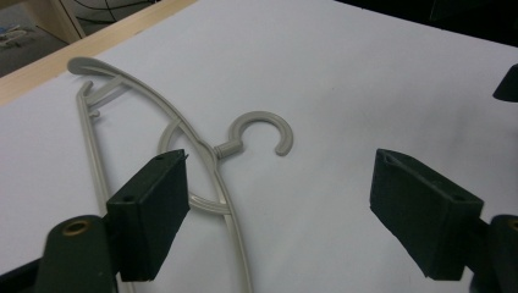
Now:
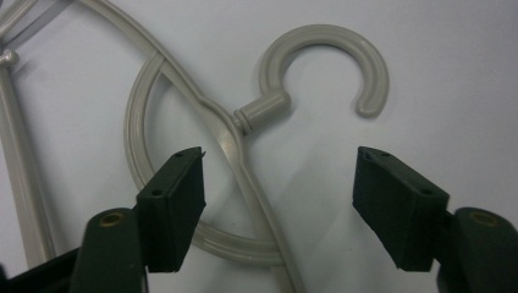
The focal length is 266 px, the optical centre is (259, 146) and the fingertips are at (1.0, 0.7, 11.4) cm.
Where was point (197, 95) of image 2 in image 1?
[196, 138]
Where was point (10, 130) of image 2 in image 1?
[90, 149]
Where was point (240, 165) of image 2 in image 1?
[214, 171]
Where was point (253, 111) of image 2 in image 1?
[224, 147]
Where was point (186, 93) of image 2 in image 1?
[190, 136]
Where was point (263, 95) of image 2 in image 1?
[229, 140]
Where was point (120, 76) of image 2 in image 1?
[155, 127]
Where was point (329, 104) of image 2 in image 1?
[262, 148]
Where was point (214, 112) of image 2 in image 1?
[204, 146]
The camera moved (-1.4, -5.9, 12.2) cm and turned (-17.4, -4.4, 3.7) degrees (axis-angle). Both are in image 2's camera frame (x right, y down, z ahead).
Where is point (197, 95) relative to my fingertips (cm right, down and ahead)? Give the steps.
Match in image 1: (196, 138)
Lens distortion: small
Corrected for the turn = (196, 138) rotated by (17.4, 4.4, -3.7) degrees = (211, 58)
Disparity in y = 58 - 95 = -37 px
Pixels from centre = 58 - 146 = -88 px
Depth = (focal length * move down - pixels from centre * move ahead) / disparity = (266 * (-5.9) - (-88) * 12.2) / (-37) = (-1569.4 - (-1073.6)) / (-37) = -495.8 / (-37) = 13.4 cm
Right of the camera = (x - centre x) * depth / focal length = (197 - 259) * 13.4 / 266 = -3.1 cm
Down from the camera = (y - centre y) * depth / focal length = (95 - 146) * 13.4 / 266 = -2.6 cm
Offset = (right, down, depth) - fingertips = (-3.1, -2.6, 13.4) - (1.0, 0.7, 11.4) = (-4.1, -3.3, 2.0) cm
Would closing now pinch that exact spot? no
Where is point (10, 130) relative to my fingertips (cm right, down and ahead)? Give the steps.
Match in image 1: (90, 149)
Lens distortion: small
Corrected for the turn = (90, 149) rotated by (17.4, 4.4, -3.7) degrees = (110, 78)
Disparity in x = 110 - 10 = 100 px
Pixels from centre = 110 - 259 = -149 px
Depth = (focal length * move right - pixels from centre * move ahead) / disparity = (266 * (-1.4) - (-149) * 12.2) / 100 = (-372.4 - (-1817.8)) / 100 = 1445.4 / 100 = 14.5 cm
Right of the camera = (x - centre x) * depth / focal length = (10 - 259) * 14.5 / 266 = -13.6 cm
Down from the camera = (y - centre y) * depth / focal length = (130 - 146) * 14.5 / 266 = -0.9 cm
Offset = (right, down, depth) - fingertips = (-13.6, -0.9, 14.5) - (1.0, 0.7, 11.4) = (-14.6, -1.6, 3.1) cm
Would closing now pinch that exact spot? no
